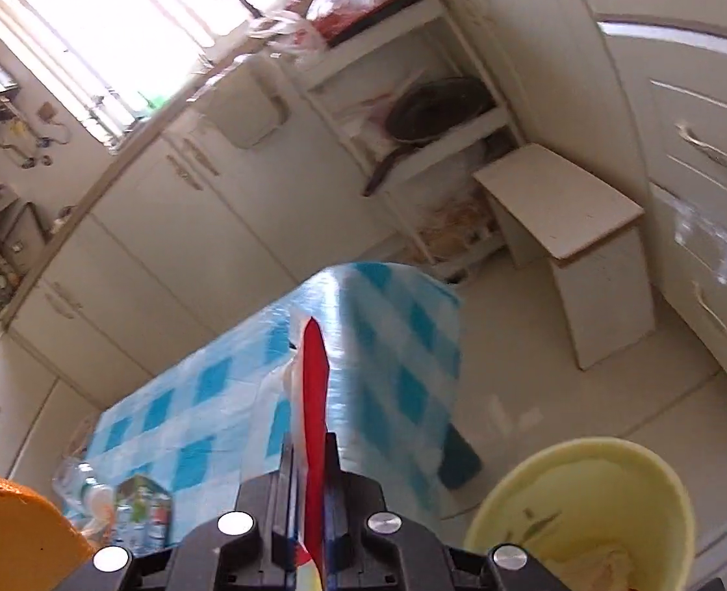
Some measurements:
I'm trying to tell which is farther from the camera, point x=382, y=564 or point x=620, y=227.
point x=620, y=227

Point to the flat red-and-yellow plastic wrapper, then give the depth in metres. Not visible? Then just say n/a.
x=312, y=407, 0.09 meters

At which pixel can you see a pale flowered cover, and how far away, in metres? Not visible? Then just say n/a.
n/a

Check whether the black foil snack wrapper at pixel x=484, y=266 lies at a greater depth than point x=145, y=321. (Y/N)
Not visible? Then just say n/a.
n/a

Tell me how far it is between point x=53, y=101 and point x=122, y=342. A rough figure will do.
1.14 meters

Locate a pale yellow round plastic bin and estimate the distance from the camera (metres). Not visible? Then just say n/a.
x=590, y=531, 0.37 meters

